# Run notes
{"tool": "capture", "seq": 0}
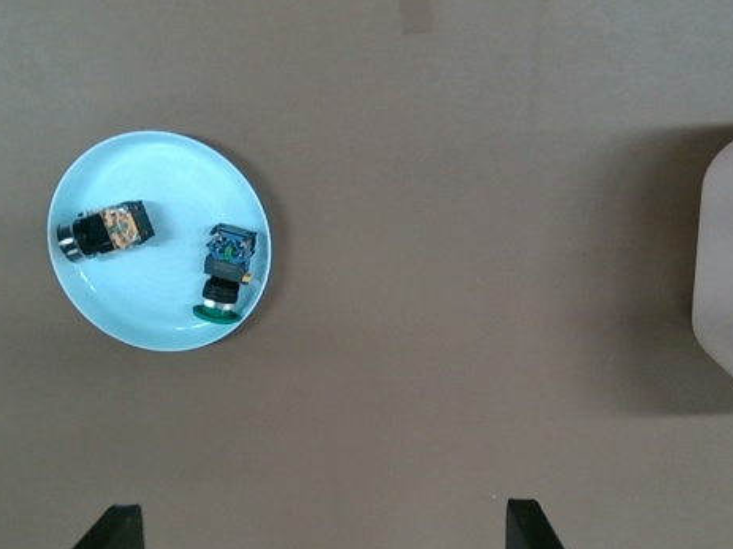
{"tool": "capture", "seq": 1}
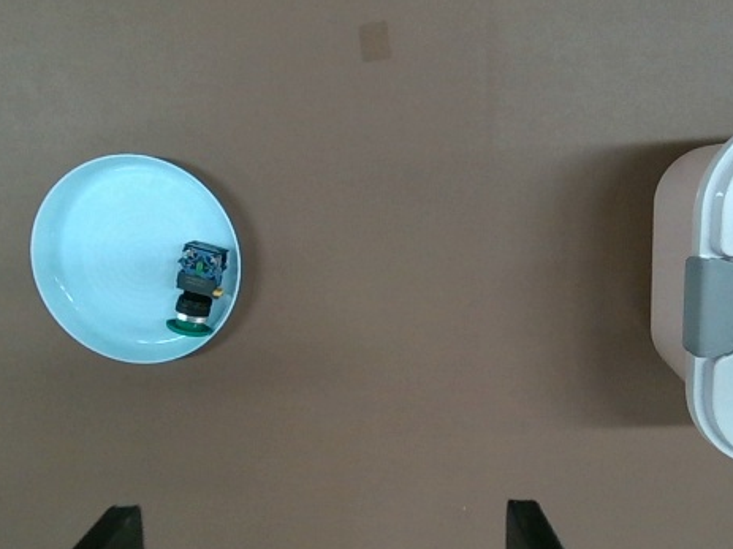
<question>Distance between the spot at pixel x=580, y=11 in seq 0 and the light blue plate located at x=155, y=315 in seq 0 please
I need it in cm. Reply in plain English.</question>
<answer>roughly 42.7 cm</answer>
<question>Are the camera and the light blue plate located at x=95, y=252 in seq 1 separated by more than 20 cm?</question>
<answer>yes</answer>
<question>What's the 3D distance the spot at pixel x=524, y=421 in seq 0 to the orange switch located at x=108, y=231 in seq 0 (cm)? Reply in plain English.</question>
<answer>Best guess: 39.4 cm.</answer>
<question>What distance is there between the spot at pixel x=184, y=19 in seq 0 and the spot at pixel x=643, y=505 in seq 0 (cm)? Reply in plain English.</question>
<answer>Best guess: 59.0 cm.</answer>
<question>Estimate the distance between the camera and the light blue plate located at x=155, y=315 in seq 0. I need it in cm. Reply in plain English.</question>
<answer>Close to 53.4 cm.</answer>
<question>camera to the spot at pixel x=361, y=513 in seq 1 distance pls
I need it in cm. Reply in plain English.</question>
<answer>It's about 58.7 cm away.</answer>
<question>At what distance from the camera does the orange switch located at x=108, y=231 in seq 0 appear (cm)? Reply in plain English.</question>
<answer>Roughly 49.1 cm from the viewpoint.</answer>
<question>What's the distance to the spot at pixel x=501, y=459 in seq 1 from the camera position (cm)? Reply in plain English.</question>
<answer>Close to 57.2 cm.</answer>
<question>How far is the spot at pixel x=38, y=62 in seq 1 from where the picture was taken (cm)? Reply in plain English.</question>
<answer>About 51.9 cm from the camera.</answer>
